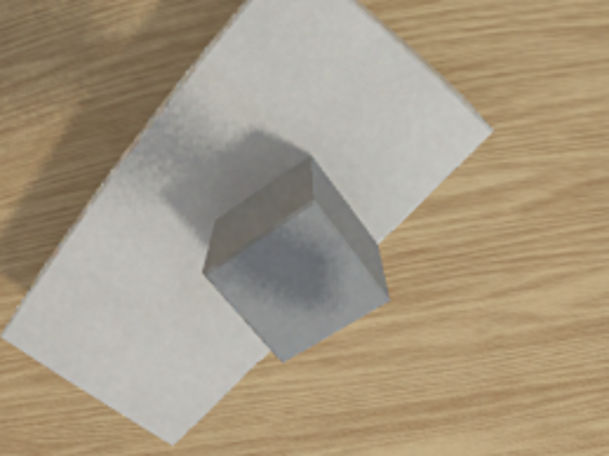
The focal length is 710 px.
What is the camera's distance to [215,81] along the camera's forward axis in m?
0.170

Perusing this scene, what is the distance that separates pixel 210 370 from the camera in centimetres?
20.6

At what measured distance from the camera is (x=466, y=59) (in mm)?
205

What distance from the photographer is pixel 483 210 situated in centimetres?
22.5

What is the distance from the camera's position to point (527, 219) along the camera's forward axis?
0.227 m
